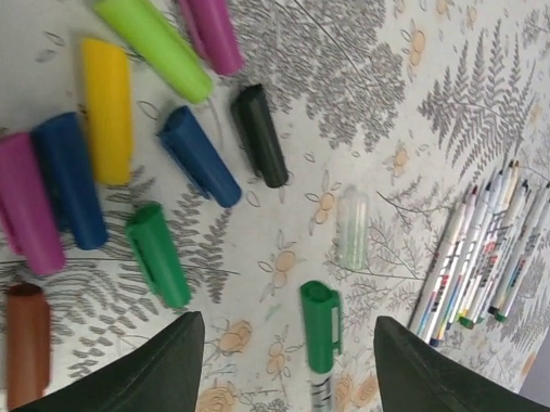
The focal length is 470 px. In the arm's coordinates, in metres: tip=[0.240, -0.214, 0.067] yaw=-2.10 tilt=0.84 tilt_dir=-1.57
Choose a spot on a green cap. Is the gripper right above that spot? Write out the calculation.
Green cap: at (320, 298)
Where the gripper would land: (188, 260)
Gap right in the picture ~ 0.015 m
Gap up in the picture ~ 0.003 m
Picture right, in the arm's axes = (cos(yaw), sin(yaw)) = (cos(-2.10), sin(-2.10)) = (-0.505, -0.863)
Picture up, in the arm's axes = (-sin(yaw), cos(yaw)) = (0.863, -0.505)
Move = gap right * picture right + gap up * picture up = 0.015 * (-0.505, -0.863) + 0.003 * (0.863, -0.505) = (-0.005, -0.014) m
New position = tip + move = (0.240, -0.214) + (-0.005, -0.014) = (0.235, -0.228) m
Distance to move = sqrt((-0.005)**2 + (-0.014)**2) = 0.015 m
Lined up (within 0.02 m)? 0.015 < 0.02, so yes
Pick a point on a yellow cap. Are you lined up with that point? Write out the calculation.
Yellow cap: at (105, 62)
Where the gripper would land: (188, 260)
Gap right in the picture ~ -0.025 m
Gap up in the picture ~ 0.076 m
Picture right, in the arm's axes = (cos(yaw), sin(yaw)) = (cos(-2.10), sin(-2.10)) = (-0.505, -0.863)
Picture up, in the arm's axes = (-sin(yaw), cos(yaw)) = (0.863, -0.505)
Move = gap right * picture right + gap up * picture up = -0.025 * (-0.505, -0.863) + 0.076 * (0.863, -0.505) = (0.078, -0.017) m
New position = tip + move = (0.240, -0.214) + (0.078, -0.017) = (0.318, -0.231) m
Distance to move = sqrt(0.078**2 + (-0.017)**2) = 0.080 m
Lined up (within 0.02 m)? 0.080 >= 0.02, so no
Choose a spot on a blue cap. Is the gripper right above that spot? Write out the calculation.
Blue cap: at (186, 143)
Where the gripper would land: (188, 260)
Gap right in the picture ~ -0.002 m
Gap up in the picture ~ 0.049 m
Picture right, in the arm's axes = (cos(yaw), sin(yaw)) = (cos(-2.10), sin(-2.10)) = (-0.505, -0.863)
Picture up, in the arm's axes = (-sin(yaw), cos(yaw)) = (0.863, -0.505)
Move = gap right * picture right + gap up * picture up = -0.002 * (-0.505, -0.863) + 0.049 * (0.863, -0.505) = (0.043, -0.023) m
New position = tip + move = (0.240, -0.214) + (0.043, -0.023) = (0.283, -0.237) m
Distance to move = sqrt(0.043**2 + (-0.023)**2) = 0.049 m
Lined up (within 0.02 m)? 0.049 >= 0.02, so no
